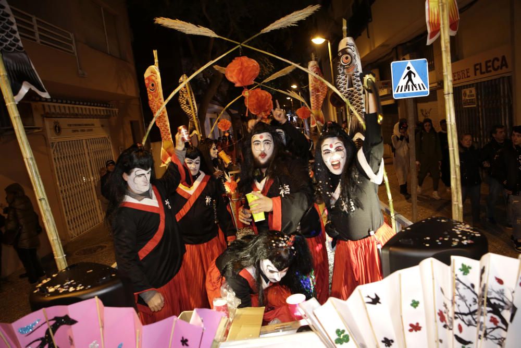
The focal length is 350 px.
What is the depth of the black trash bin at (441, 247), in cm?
111.5
